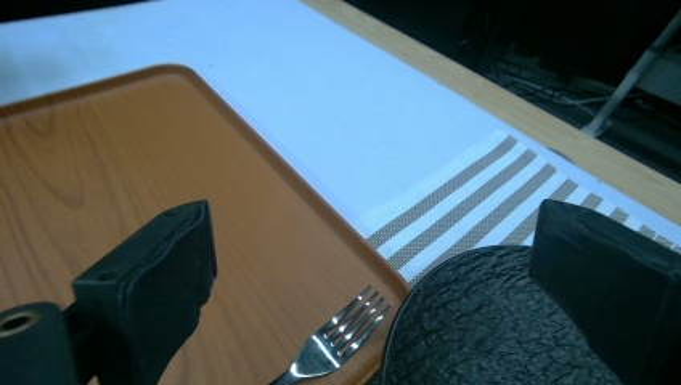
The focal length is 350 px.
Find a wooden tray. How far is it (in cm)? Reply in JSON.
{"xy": [126, 146], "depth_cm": 30.9}
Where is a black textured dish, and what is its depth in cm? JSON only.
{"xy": [484, 332], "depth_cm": 21.6}
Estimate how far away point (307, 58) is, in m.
0.44
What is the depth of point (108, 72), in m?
0.39
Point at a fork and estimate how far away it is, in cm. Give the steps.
Position in the image: (331, 345)
Opposite edges: (317, 330), (346, 359)
Apparent span = sqrt((346 - 317)**2 + (359 - 330)**2) = 41 px
Actual span ~ 2.4 cm
Depth = focal length * actual span / apparent span = 350 * 2.4 / 41 = 20.5 cm
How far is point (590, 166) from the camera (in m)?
0.36
